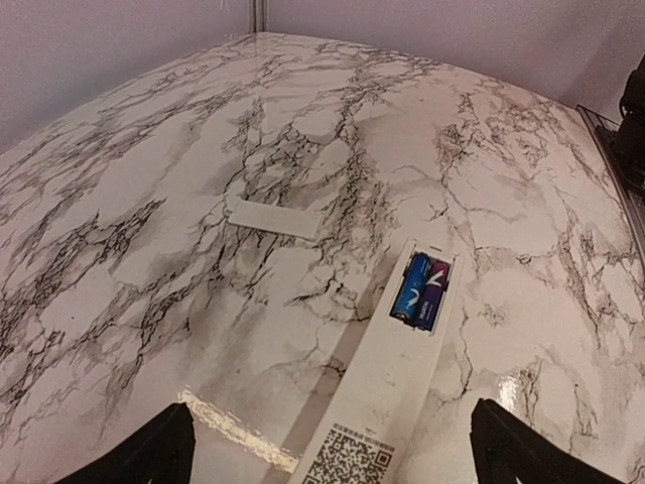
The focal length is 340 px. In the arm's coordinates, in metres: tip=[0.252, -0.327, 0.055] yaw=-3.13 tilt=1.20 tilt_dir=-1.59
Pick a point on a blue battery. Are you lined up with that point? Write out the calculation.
Blue battery: pixel (404, 308)
Spot straight below the gripper: (328, 443)
Gap right in the image ≈ 0.037 m
Gap up in the image ≈ 0.063 m
Image right, in the arm's axes = (cos(yaw), sin(yaw)) = (cos(-3.13), sin(-3.13)) = (-1.000, -0.012)
Image up, in the arm's axes = (-sin(yaw), cos(yaw)) = (0.012, -1.000)
Move = gap right × image right + gap up × image up = 0.037 × (-1.000, -0.012) + 0.063 × (0.012, -1.000) = (-0.036, -0.063) m
Target = tip + move = (0.252, -0.327) + (-0.036, -0.063) = (0.216, -0.390) m
Distance to move = √((-0.036)² + (-0.063)²) = 0.073 m
Lined up (within 0.02 m)? 0.073 ≥ 0.02, so no
